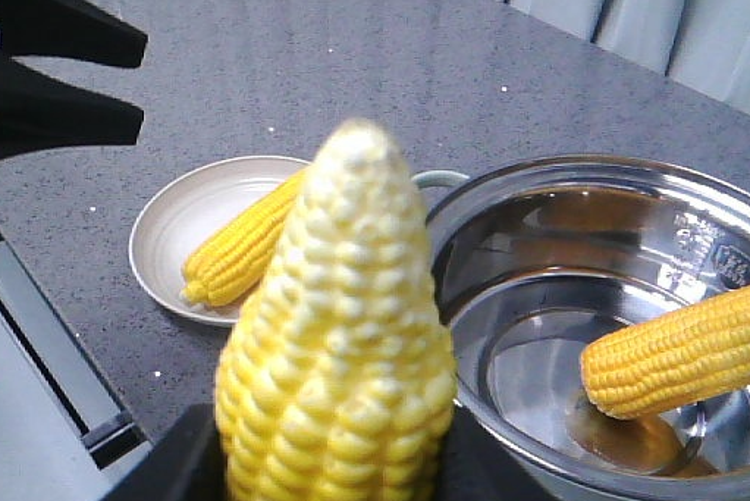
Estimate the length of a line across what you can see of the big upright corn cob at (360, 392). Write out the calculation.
Real span ≈ 3.5 cm
Edges: (215, 380), (452, 401)
Span in pixels = √((452 − 215)² + (401 − 380)²) = 238 px
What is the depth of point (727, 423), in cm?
42.6
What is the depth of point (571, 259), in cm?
49.3
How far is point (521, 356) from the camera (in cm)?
48.9
